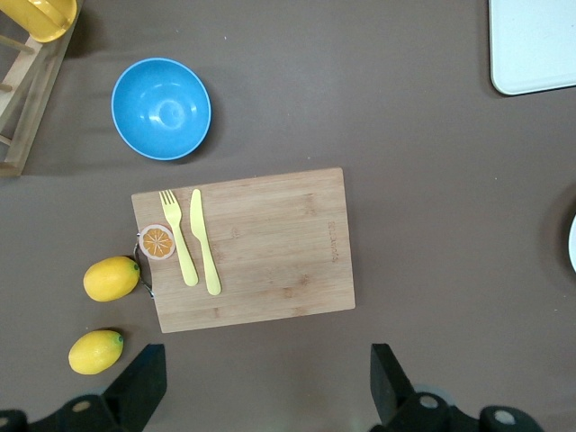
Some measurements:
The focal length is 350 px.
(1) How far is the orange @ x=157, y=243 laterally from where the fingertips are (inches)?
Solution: 7.9 inches to the left.
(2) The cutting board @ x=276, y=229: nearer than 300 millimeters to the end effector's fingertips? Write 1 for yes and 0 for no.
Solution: 0
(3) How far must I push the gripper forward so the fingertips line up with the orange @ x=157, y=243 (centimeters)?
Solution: ~38.4 centimeters.
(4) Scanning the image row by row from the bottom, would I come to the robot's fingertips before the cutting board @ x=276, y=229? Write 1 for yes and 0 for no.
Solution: 1.
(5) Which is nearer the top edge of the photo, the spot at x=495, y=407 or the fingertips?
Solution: The fingertips.
